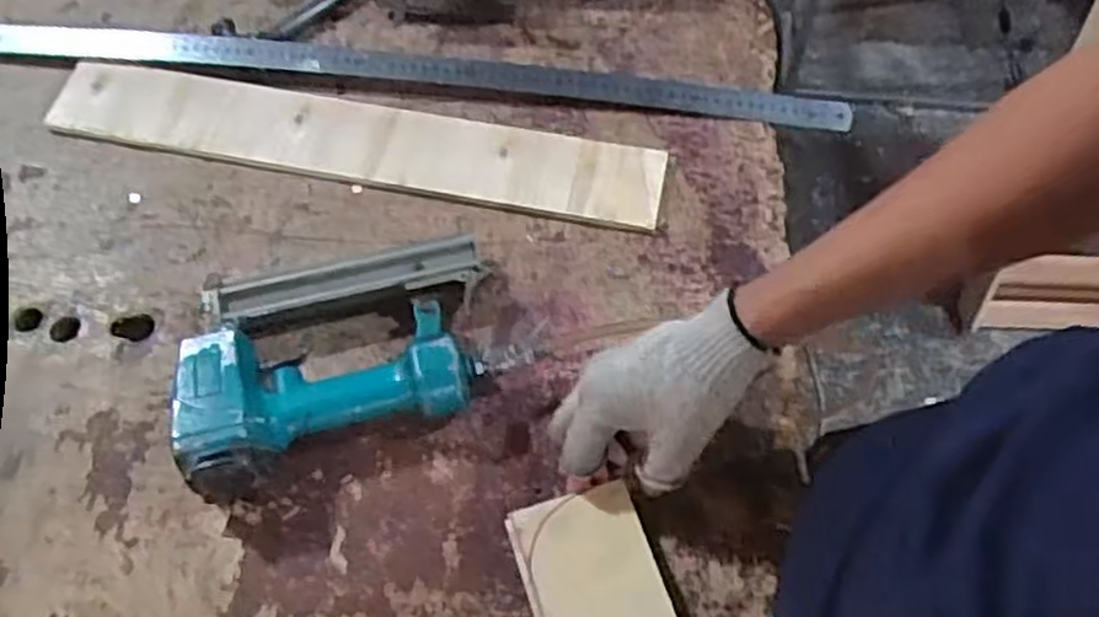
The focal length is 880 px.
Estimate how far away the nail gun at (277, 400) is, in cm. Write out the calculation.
Endpoints: (170, 432), (475, 364)
Physical size ≈ 22.7 cm
Size in pixels = sqrt((475 - 170)^2 + (432 - 364)^2) = 312 px
Depth = focal length * physical size / size in pixels = 880 * 22.7 / 312 = 64.0 cm
